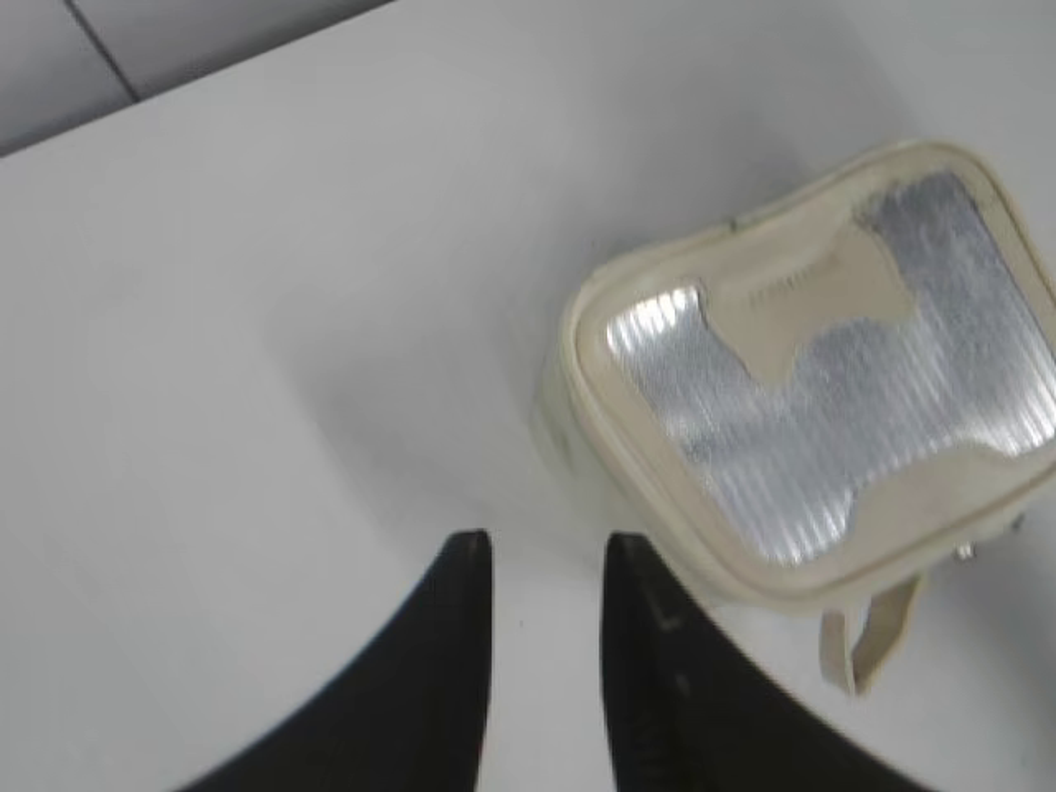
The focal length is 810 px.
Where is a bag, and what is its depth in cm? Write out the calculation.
Position in the image: (809, 362)
Edge pixels: (683, 240), (1006, 527)
Apparent span = sqrt((1006 - 683)^2 + (527 - 240)^2) = 432 px
Real span: about 14.7 cm
Distance = focal length * real span / apparent span = 810 * 14.7 / 432 = 27.6 cm
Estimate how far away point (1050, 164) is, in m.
0.477
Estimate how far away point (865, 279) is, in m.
0.295
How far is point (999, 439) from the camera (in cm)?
28.2
